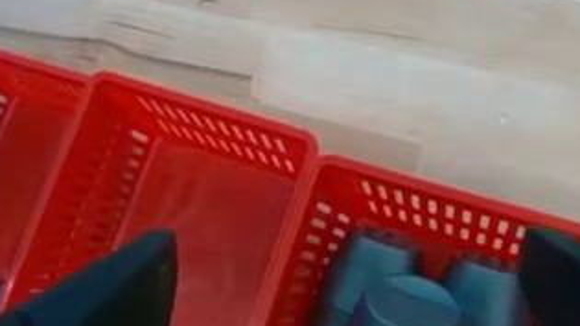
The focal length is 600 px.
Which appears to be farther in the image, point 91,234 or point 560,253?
point 91,234

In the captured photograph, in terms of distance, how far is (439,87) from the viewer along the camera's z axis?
28.8 centimetres

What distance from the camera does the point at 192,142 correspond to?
311 mm

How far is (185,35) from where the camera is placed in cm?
33.7

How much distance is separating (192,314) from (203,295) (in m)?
0.01

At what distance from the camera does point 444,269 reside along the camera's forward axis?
25.0 cm

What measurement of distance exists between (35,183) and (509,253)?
25.4 centimetres

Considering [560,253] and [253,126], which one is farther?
[253,126]

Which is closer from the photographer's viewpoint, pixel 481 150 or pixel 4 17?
pixel 481 150

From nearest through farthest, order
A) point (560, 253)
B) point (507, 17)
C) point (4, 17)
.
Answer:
point (560, 253), point (507, 17), point (4, 17)

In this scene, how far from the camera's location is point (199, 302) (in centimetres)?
29.8

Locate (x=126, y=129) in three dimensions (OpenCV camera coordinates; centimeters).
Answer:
(-8.1, -1.7, 30.1)

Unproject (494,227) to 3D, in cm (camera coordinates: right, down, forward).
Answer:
(7.9, 2.5, 22.8)

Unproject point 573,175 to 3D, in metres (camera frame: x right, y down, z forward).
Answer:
(0.126, 0.006, 0.262)

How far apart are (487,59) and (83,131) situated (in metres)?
0.19

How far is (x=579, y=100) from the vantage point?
0.27m

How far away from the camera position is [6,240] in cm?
33.8

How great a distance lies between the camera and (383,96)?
0.970ft

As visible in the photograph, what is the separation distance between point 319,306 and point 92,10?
0.23m

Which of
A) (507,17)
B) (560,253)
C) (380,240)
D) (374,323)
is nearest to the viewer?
(560,253)

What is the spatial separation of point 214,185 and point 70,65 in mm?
123

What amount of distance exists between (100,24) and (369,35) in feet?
0.53

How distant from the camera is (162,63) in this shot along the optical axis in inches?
13.29
